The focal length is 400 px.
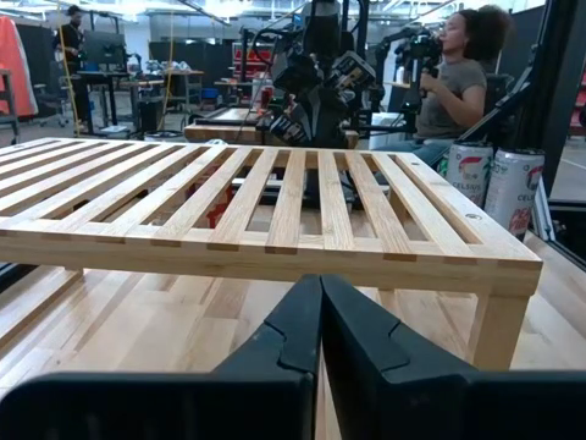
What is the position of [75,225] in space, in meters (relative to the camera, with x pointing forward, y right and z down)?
(0.197, -0.110, 0.003)

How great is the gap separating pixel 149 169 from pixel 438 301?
355mm

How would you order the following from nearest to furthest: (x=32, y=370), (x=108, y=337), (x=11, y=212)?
(x=11, y=212) < (x=32, y=370) < (x=108, y=337)

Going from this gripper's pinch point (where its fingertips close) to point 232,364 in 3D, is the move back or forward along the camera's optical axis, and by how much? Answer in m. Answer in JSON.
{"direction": "back", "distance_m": 0.050}

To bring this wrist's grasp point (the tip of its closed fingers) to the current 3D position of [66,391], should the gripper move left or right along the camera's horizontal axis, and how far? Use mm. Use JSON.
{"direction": "left", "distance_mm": 28}

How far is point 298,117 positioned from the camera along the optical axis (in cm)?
61.2

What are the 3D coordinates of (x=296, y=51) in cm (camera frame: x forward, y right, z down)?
(57.3, 0.4, -24.3)

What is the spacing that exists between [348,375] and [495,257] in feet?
0.459

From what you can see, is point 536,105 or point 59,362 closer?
point 59,362

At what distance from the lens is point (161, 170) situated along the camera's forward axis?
311 millimetres

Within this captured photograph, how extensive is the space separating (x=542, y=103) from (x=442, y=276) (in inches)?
25.70

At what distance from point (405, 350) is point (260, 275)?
0.127m

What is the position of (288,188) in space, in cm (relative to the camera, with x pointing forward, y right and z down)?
(27.1, -0.3, -2.1)

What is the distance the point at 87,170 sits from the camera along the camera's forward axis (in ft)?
0.975

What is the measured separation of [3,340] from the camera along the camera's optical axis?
362 mm

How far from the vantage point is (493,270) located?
0.185 metres

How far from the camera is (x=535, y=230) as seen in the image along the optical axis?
2.194ft

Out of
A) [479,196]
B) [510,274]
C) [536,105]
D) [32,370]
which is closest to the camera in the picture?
[510,274]

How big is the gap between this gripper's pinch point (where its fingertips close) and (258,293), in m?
0.368

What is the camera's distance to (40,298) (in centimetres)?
42.7

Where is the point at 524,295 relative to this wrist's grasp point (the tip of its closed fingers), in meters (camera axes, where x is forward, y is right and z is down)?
(0.078, 0.101, 0.016)

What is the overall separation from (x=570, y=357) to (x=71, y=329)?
491 millimetres

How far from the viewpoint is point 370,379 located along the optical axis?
63 mm

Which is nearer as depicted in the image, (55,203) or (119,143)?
(55,203)

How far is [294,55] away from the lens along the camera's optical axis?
1.865 ft

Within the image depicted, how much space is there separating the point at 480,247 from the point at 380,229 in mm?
49
